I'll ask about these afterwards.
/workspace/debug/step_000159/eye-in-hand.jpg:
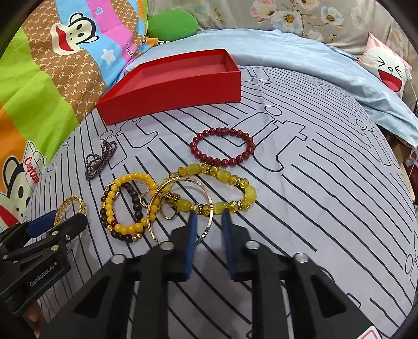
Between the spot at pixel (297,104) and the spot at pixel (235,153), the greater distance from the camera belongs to the spot at pixel (297,104).
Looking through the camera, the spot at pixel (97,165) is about 18.1cm away.
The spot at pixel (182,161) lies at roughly 16.8cm from the camera.
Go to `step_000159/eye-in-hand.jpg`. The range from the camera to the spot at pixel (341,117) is 19.0cm.
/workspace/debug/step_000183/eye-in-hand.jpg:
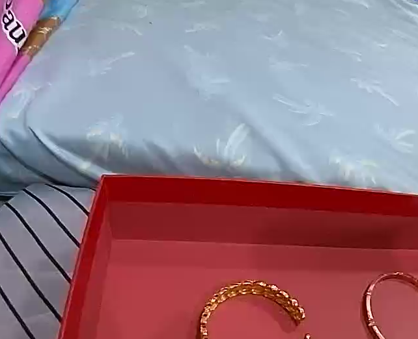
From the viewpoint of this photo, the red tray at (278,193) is 22.0cm away.
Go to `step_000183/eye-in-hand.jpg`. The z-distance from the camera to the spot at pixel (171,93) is 30.8cm.
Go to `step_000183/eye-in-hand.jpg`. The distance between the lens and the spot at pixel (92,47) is 38.3cm.
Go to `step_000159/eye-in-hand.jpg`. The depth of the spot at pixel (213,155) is 16.8cm.
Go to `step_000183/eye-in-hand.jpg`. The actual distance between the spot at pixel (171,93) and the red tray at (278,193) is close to 13.3cm.
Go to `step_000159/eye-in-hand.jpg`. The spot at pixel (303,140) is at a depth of 16.7cm.
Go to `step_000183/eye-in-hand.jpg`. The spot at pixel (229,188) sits 21.8cm from the camera.
